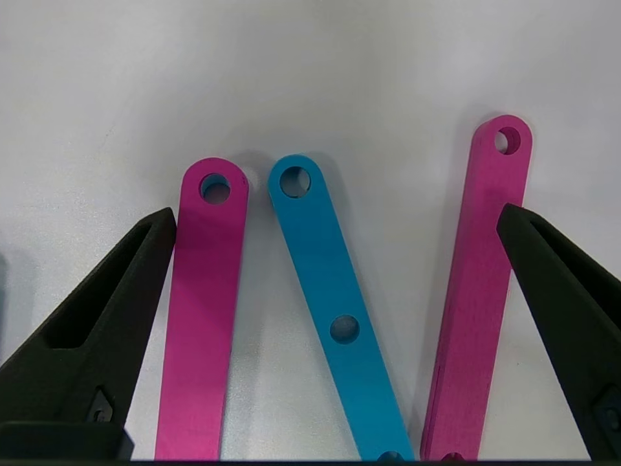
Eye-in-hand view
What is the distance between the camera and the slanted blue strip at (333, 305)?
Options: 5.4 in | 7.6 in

5.4 in

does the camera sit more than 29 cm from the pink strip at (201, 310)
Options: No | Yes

No

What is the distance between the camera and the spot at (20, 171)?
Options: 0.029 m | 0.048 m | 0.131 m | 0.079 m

0.131 m

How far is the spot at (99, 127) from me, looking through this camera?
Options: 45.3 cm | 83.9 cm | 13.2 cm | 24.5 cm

13.2 cm

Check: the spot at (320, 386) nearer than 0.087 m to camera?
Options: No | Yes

No

